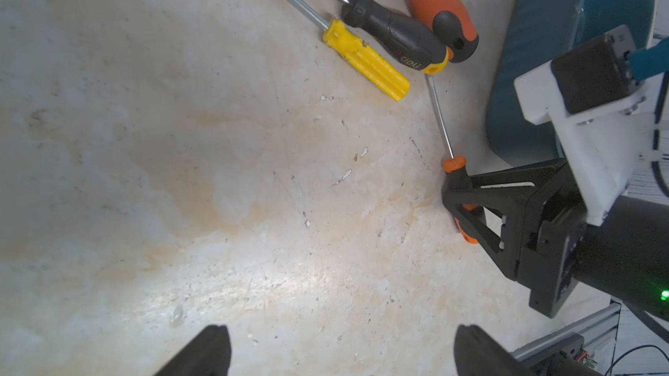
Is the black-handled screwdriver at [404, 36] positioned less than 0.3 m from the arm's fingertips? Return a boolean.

True

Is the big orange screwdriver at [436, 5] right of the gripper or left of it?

right

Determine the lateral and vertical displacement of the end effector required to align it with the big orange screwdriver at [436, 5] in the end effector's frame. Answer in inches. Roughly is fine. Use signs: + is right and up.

[3, 4]

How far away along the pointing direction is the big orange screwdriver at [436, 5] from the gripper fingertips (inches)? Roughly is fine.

6

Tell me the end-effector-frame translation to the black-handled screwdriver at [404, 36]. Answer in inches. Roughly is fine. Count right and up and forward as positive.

[2, 3, 5]

